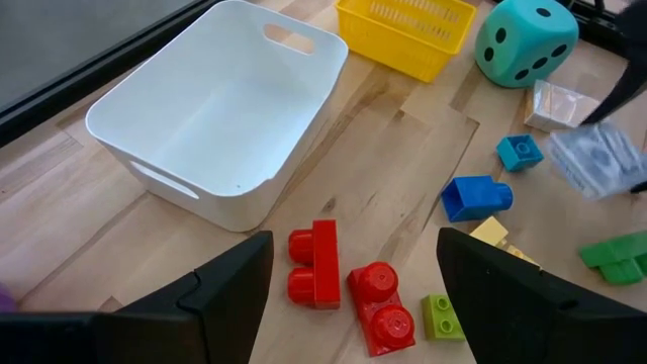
Q1. After mirroring the image left-to-right, would the teal die at (527, 39) sit to the right or left of the red block at (385, 317)?
A1. left

Q2. Cutting a taut straight cable from the camera to each object, which object, the red block at (385, 317) or the teal die at (527, 39), gets the longer cable?
A2. the teal die

Q3. If I want to set a napkin beside the teal die at (527, 39) on the side away from the red block at (385, 317), which side of the teal die at (527, 39) is that in the image, right or left?
A3. right

Q4. Is the blue block at (475, 196) closer to the image's left edge than to its right edge?
A4. no

Q5. Should the operator aim the camera further left or right to push the blue block at (475, 196) out of the frame sooner?
A5. left

